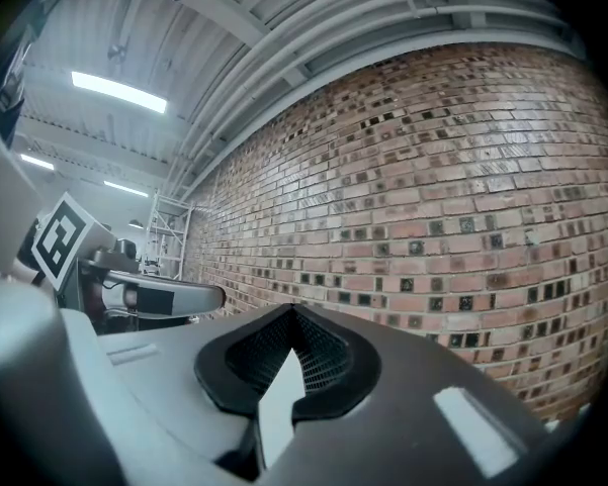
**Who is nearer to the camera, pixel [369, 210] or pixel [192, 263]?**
Pixel [369, 210].

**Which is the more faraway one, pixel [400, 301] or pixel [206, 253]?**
Pixel [206, 253].

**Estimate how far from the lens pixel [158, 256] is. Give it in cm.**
175.5 centimeters.

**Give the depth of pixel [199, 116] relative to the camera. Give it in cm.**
114.3 centimeters.

